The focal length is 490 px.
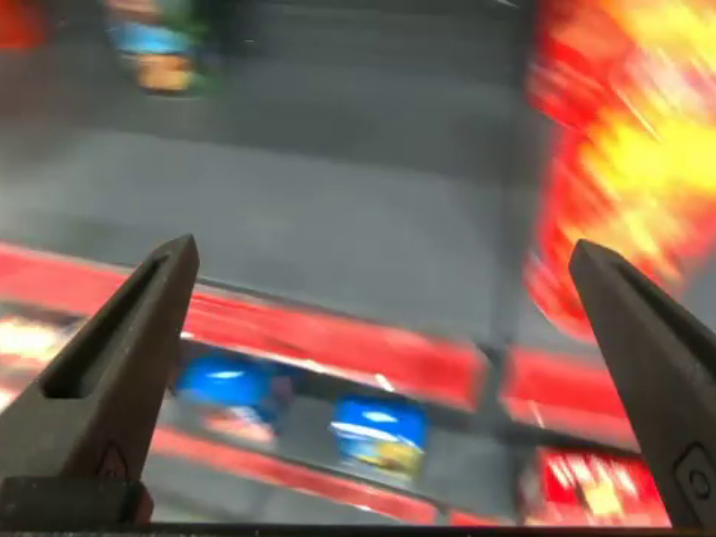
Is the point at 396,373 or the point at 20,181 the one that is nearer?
the point at 396,373

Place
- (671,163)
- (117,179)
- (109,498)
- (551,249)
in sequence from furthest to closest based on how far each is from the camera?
(117,179) > (551,249) > (671,163) > (109,498)

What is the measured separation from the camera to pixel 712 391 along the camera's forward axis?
0.261ft

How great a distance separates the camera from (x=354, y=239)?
13.38 inches

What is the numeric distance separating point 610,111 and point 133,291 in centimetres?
19.5

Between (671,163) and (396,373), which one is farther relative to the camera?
(396,373)

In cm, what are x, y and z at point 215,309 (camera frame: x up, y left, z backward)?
(-2.8, 9.6, -32.8)

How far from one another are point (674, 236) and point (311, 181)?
0.802ft

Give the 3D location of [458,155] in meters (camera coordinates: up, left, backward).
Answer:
(0.087, -0.078, -0.379)

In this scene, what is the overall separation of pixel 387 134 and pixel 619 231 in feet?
0.72

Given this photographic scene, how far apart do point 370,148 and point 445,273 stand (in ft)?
0.45

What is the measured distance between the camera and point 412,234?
336mm

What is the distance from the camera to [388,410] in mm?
528

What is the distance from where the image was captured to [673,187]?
8.21 inches

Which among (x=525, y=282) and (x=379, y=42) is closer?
(x=525, y=282)

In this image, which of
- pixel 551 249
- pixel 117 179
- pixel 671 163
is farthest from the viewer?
pixel 117 179

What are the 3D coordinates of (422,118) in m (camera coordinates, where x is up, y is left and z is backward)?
(0.127, -0.055, -0.412)

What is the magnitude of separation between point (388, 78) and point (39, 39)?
1.367ft

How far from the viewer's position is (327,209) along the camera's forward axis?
1.179 feet

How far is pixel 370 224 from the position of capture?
34.6cm

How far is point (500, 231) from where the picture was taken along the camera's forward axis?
33.0 centimetres

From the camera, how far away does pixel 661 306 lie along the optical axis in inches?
3.81

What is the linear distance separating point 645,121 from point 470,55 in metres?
0.31
